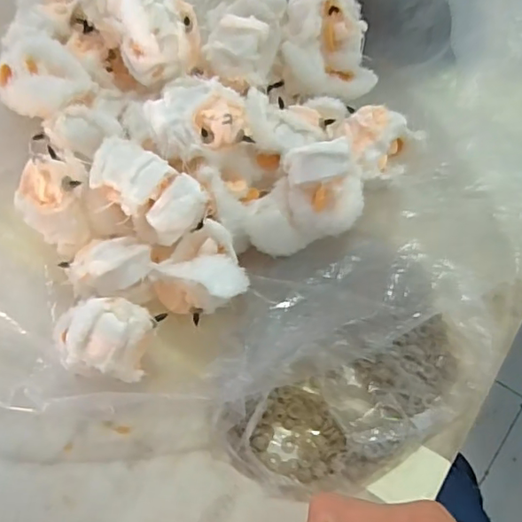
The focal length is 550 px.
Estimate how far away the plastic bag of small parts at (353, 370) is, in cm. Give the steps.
Opposite edges: (356, 249), (355, 490)
Physical size ≈ 14.7 cm
Size in pixels = √((356 − 355)² + (490 − 249)²) = 241 px
Distance = focal length × physical size / size in pixels = 550 × 14.7 / 241 = 33.5 cm
